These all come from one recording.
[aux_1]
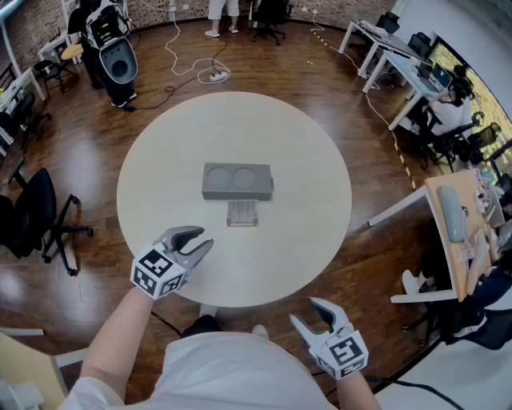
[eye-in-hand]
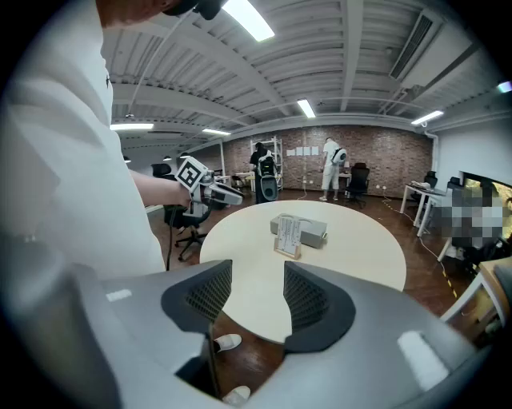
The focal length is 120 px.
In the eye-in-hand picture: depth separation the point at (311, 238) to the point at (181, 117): 2.50 metres
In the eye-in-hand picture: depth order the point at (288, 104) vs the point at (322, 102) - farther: The point at (288, 104)
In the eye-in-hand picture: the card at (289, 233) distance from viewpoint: 0.45 metres
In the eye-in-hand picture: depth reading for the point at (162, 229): 2.22 metres
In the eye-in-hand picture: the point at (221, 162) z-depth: 5.27 metres
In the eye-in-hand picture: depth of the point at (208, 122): 3.76 metres
